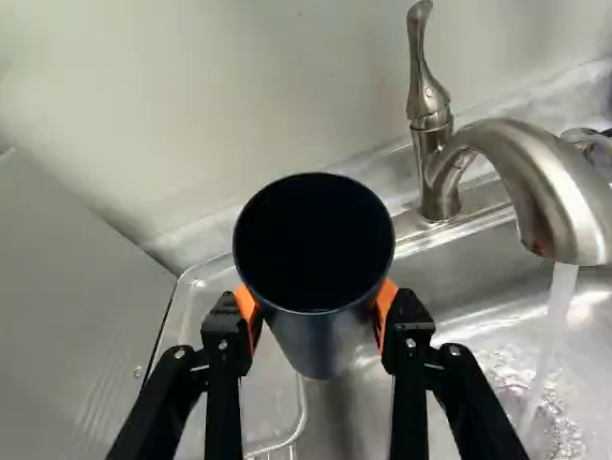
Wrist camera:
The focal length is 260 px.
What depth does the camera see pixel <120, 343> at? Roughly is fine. The distance between the camera and pixel <120, 343> comes out to 355 millimetres.
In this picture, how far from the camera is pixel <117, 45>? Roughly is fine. From the viewpoint of this photo, pixel <117, 45> is 313 millimetres away.
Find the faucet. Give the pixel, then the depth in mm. <546, 184>, 141 millimetres
